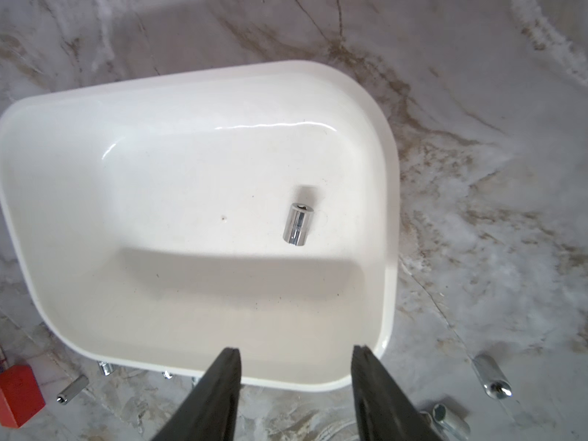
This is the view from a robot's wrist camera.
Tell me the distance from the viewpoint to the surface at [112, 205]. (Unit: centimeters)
Its depth is about 22.2 centimeters.
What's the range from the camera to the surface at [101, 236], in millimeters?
It's 221 millimeters away.
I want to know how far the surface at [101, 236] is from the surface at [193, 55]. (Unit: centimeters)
~16.4 centimeters
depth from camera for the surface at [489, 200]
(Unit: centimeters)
That's 16.2 centimeters.
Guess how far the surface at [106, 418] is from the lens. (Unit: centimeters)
Roughly 30.9 centimeters from the viewpoint.
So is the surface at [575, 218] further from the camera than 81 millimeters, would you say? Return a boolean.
true
